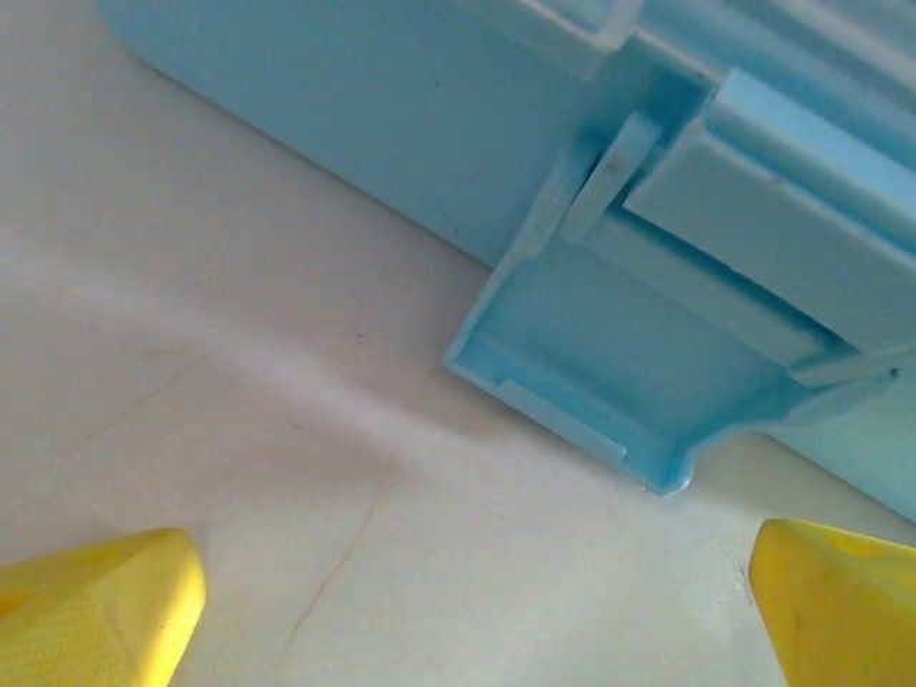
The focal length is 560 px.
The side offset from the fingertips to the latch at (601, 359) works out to 0.9 inches to the right.
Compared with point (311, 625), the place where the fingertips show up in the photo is higher.
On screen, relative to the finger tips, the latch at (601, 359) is higher.
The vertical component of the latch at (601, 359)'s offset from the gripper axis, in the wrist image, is 1.1 inches up.
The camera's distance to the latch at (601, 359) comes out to 3.8 inches.
